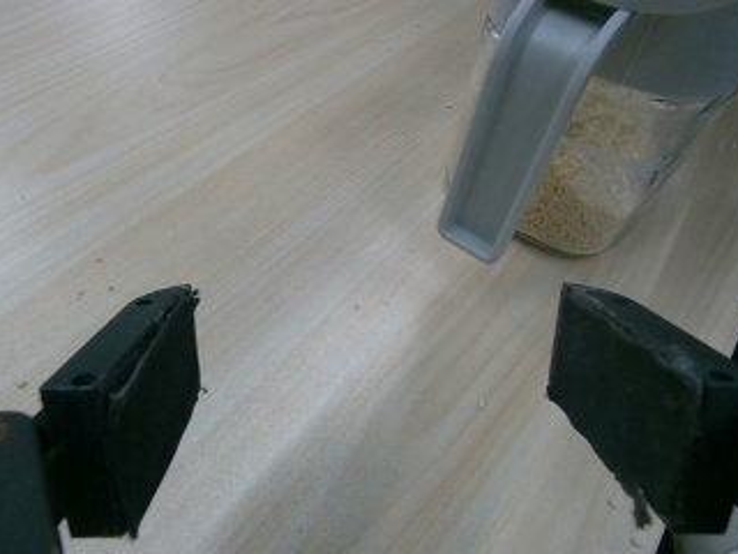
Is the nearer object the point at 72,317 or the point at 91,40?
the point at 72,317

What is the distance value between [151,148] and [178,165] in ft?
0.055

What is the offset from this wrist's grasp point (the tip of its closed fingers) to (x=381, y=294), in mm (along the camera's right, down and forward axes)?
(2, -1, 62)

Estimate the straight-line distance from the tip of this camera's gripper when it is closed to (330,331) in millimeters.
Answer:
55

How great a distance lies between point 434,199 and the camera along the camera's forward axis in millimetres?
206

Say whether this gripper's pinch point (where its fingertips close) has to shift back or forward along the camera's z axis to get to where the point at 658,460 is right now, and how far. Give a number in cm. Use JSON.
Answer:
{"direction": "back", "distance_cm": 4.0}

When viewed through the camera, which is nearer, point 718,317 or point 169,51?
point 718,317

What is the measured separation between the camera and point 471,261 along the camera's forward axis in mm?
188

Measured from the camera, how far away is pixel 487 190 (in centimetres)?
14.5

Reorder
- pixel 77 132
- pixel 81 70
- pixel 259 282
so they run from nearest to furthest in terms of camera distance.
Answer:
1. pixel 259 282
2. pixel 77 132
3. pixel 81 70

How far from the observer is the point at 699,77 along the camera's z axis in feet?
0.432

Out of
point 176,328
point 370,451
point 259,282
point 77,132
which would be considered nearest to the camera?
point 176,328

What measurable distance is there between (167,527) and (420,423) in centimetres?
7.4

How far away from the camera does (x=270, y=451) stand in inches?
5.51

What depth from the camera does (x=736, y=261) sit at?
20.0 centimetres

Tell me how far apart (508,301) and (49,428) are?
0.486 ft

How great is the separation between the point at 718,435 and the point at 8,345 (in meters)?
0.180

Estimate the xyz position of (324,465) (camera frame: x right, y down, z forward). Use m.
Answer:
(-0.013, 0.053, 0.139)

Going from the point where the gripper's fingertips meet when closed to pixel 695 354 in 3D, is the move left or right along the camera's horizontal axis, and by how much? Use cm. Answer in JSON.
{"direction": "right", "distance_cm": 4.4}

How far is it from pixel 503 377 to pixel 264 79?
183 mm

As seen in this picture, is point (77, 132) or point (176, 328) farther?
point (77, 132)

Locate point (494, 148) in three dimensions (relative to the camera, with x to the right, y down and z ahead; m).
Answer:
(0.034, -0.034, 0.137)

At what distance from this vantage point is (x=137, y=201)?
0.628 feet

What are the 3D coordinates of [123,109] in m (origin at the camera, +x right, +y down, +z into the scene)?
(-0.114, -0.078, 0.225)

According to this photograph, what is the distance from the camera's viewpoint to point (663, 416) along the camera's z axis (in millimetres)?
73

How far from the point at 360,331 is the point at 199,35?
20.3cm

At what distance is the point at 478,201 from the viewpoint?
14.8 centimetres
